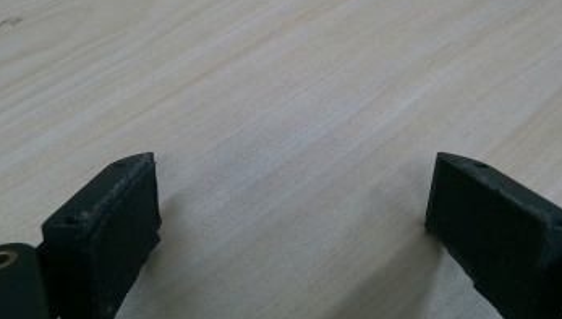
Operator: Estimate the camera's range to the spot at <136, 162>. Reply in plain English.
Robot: Measured from the camera, the spot at <136, 162> is 3.2 in away.
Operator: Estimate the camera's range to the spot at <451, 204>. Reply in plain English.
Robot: Measured from the camera, the spot at <451, 204> is 3.4 in away.
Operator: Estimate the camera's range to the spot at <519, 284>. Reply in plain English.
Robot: Measured from the camera, the spot at <519, 284> is 2.7 in away.
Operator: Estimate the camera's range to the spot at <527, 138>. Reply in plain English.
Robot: Measured from the camera, the spot at <527, 138> is 4.8 in away.
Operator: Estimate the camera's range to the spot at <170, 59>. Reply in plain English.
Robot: Measured from the camera, the spot at <170, 59> is 5.2 in away.
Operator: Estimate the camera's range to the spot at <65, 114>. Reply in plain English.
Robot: Measured from the camera, the spot at <65, 114> is 4.8 in away.
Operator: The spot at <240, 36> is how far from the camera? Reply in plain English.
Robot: The spot at <240, 36> has a depth from the camera of 5.5 in.
